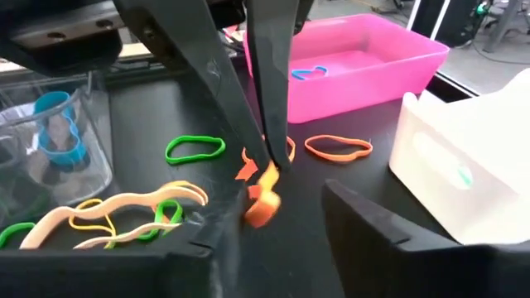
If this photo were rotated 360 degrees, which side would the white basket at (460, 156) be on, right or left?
right

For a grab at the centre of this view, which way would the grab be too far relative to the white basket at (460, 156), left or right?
left

